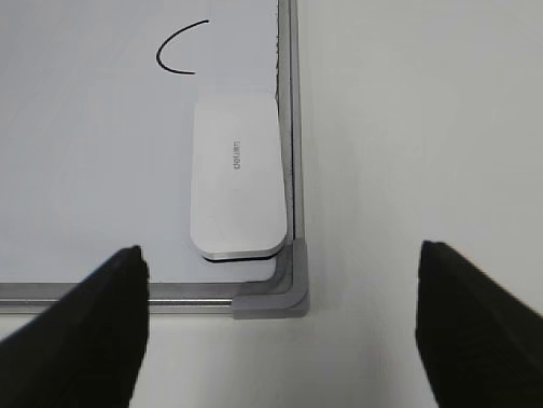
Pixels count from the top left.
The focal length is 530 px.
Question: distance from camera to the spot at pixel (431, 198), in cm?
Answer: 37.3

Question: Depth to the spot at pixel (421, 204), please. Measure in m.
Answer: 0.371

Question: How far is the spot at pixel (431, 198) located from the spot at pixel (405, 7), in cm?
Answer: 21.3

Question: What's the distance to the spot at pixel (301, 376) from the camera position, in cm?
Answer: 31.0

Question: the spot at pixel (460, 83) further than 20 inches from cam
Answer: no

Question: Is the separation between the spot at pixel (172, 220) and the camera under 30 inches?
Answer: yes

